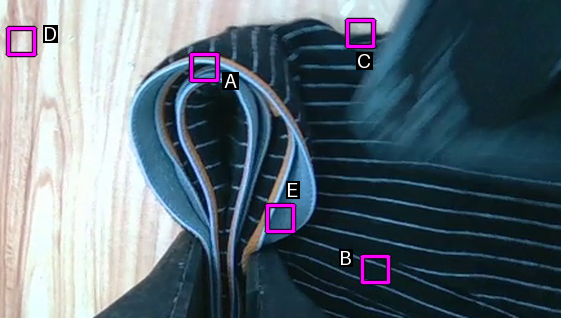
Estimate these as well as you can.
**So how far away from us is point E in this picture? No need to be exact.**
~6 in

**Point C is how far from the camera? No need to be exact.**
~6 in

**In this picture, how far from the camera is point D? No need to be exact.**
~7 in

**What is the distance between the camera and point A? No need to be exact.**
~5 in

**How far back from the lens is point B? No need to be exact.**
~6 in

